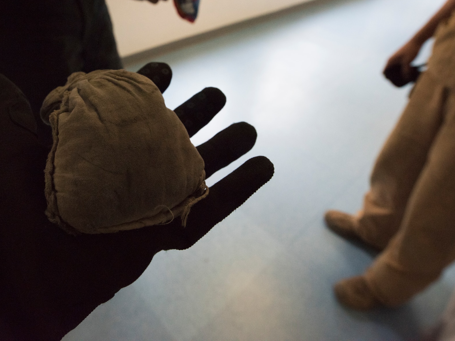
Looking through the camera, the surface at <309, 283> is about 1.31 metres away.
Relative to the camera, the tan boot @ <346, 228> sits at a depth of 1.45 metres.
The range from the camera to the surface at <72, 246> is 0.72 metres.
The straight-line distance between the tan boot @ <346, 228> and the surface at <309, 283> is 0.30 metres.
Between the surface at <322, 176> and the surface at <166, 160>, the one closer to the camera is the surface at <166, 160>.
